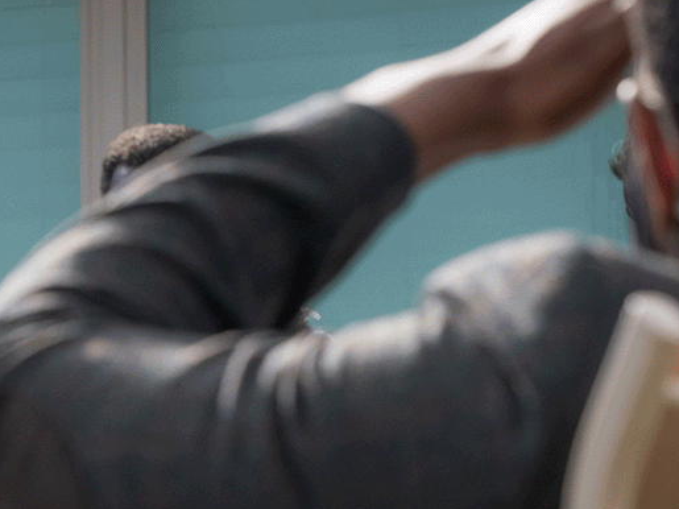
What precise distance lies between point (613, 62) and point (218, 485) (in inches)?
16.2

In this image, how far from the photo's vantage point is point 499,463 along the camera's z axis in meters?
1.72

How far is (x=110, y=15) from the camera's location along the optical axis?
358 inches

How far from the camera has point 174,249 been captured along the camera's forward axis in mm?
1918

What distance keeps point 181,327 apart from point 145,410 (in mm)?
153

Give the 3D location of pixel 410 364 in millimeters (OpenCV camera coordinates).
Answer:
(31, 47, 1725)

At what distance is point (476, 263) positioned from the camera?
5.90 ft

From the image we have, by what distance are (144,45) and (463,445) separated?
7409 millimetres

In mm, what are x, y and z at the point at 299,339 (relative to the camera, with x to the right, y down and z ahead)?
(-18, 39, 1838)

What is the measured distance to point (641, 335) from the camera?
1.62 metres

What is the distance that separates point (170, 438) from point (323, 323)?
716 cm

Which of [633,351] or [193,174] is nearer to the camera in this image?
[633,351]

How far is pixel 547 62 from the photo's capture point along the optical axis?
2039 mm

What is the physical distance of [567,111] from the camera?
205cm

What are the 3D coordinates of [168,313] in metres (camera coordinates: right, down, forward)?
(-0.08, 0.03, 1.90)

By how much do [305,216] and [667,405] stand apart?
0.35m

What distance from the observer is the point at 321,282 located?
2017 millimetres

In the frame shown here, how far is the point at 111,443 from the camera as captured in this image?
1.77 metres

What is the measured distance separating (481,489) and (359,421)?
0.06 metres

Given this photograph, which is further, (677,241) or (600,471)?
(677,241)
